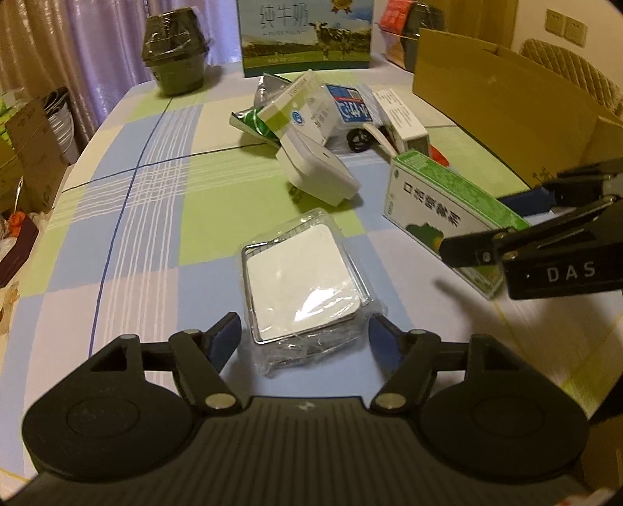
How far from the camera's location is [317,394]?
14.6 cm

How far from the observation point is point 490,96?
28.0 cm

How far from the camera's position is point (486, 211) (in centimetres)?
15.8

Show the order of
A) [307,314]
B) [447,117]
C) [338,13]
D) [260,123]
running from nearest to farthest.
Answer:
[307,314]
[260,123]
[447,117]
[338,13]

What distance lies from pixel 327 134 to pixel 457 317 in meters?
0.223

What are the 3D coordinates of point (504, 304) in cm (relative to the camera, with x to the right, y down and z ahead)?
(14.6, 4.2, 17.6)

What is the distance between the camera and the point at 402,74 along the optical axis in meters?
0.526

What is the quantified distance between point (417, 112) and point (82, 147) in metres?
1.634

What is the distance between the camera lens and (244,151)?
314 millimetres

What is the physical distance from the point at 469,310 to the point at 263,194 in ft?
0.649

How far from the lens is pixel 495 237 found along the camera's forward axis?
0.116 m

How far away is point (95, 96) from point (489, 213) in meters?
1.695

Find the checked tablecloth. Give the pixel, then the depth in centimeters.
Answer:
(155, 218), 24.4 centimeters

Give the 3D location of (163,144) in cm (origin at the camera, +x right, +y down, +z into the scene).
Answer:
(-19.0, -13.8, 33.8)

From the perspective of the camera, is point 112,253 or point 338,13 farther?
point 338,13

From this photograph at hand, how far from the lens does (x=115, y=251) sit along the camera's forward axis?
0.218 metres

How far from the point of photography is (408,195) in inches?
7.98

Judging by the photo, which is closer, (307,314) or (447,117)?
(307,314)
